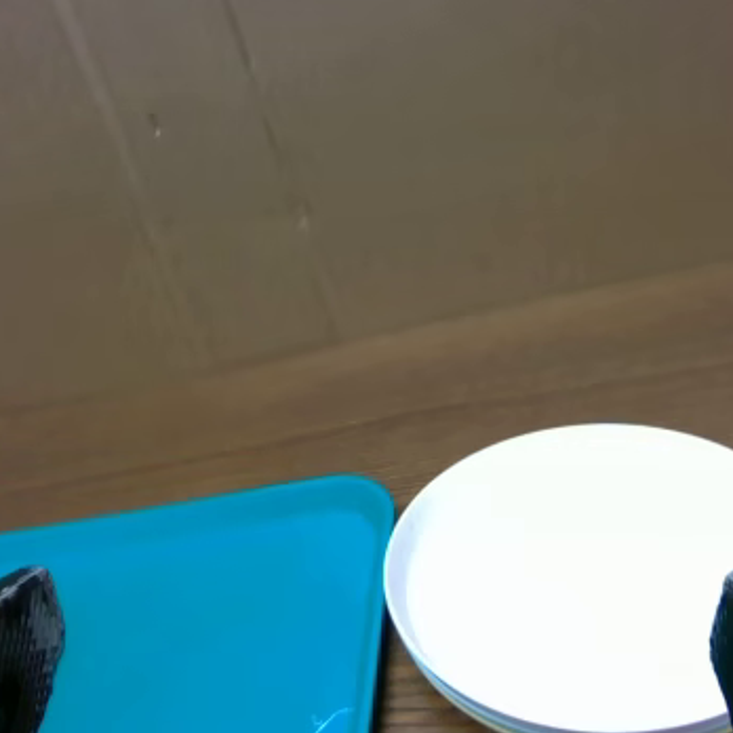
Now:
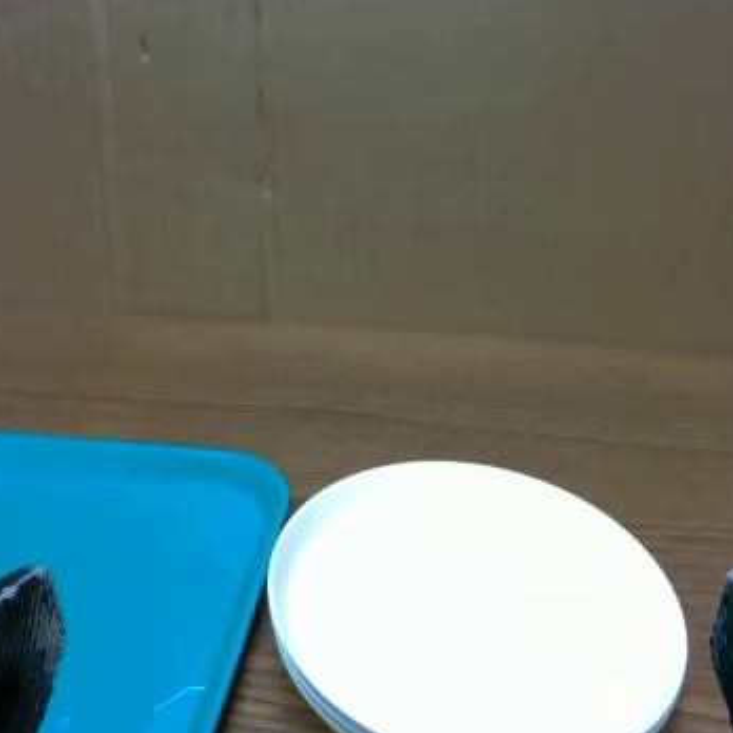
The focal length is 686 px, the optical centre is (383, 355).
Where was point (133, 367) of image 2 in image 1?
[226, 420]
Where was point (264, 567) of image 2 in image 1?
[380, 580]
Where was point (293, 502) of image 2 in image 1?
[397, 510]
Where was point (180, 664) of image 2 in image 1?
[324, 690]
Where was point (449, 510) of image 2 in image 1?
[552, 479]
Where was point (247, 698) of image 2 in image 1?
[394, 709]
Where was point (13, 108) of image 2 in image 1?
[60, 216]
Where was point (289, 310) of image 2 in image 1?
[357, 326]
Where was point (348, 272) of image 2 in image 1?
[402, 273]
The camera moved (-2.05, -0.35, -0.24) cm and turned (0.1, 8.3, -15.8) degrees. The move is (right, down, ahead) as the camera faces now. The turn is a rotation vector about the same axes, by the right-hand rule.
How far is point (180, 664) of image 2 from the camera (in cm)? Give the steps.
In image 1: (324, 690)
Lens distortion: small
Without the rotation = (324, 690) rotated by (-0.1, -8.3, 15.8) degrees = (130, 659)
Shift in x = 130 - 180 = -50 px
Pixels from centre = 130 - 383 = -253 px
Depth = (focal length · move right - pixels from centre · move ahead) / shift = (686 · (-2.05) - (-253) · (-0.24)) / (-50) = (-1406.3 - 60.72) / (-50) = -1467.02 / (-50) = 29.3 cm
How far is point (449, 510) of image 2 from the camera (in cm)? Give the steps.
In image 1: (552, 479)
Lens distortion: small
Without the rotation = (552, 479) rotated by (-0.1, -8.3, 15.8) degrees = (412, 505)
Shift in x = 412 - 449 = -37 px
Pixels from centre = 412 - 383 = 29 px
Depth = (focal length · move right - pixels from centre · move ahead) / shift = (686 · (-2.05) - 29 · (-0.24)) / (-37) = (-1406.3 - (-6.96)) / (-37) = -1399.34 / (-37) = 37.8 cm
